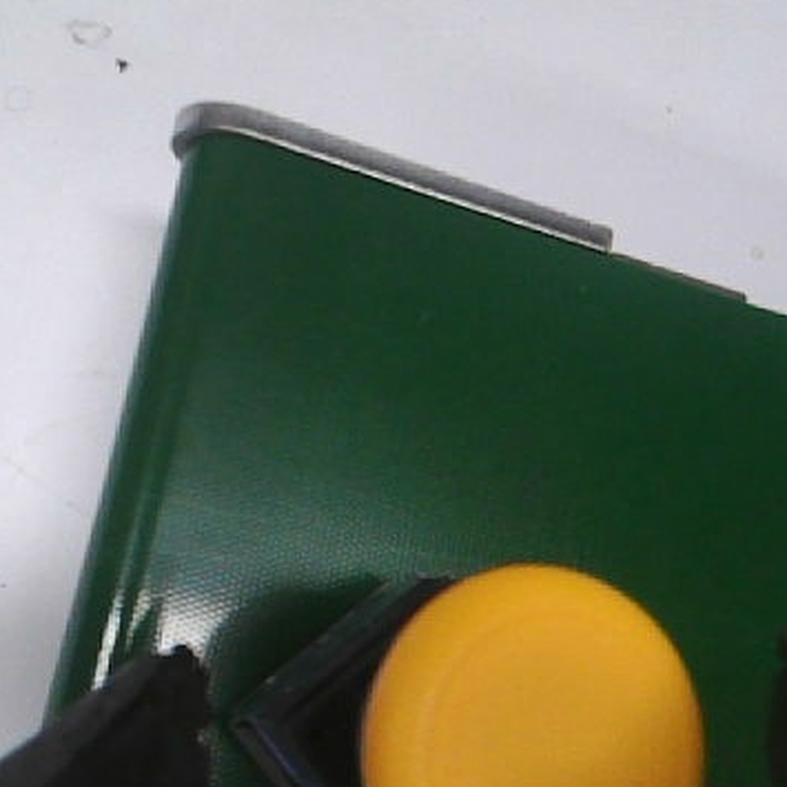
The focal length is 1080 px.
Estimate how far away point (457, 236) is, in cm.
20.0
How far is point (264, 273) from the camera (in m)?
0.187
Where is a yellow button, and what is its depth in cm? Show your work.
Pixel: (535, 732)
Edges: (362, 758), (701, 758)
Apparent size = 701 - 362 = 339 px
True size ≈ 3.8 cm
Distance from the camera = focal length * true size / apparent size = 1080 * 3.8 / 339 = 12.1 cm
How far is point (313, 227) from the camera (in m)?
0.191
